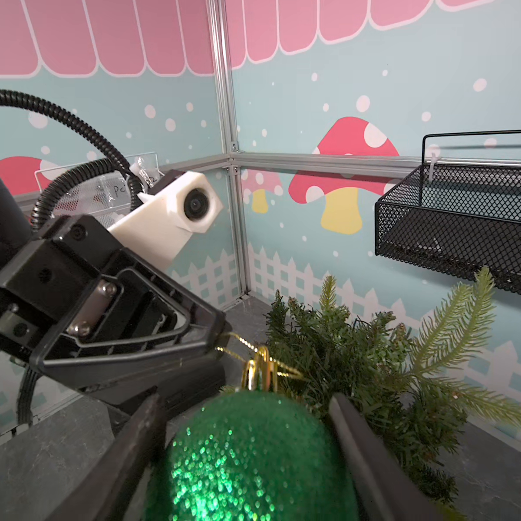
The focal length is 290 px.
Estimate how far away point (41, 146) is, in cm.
59.2
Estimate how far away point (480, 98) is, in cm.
43.2
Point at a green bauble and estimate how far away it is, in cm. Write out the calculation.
Pixel: (253, 462)
Edge pixels: (165, 455), (341, 455)
Apparent size = 341 − 165 = 176 px
Real size ≈ 4.5 cm
Depth = focal length × real size / apparent size = 290 × 4.5 / 176 = 7.4 cm
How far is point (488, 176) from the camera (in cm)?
42.1
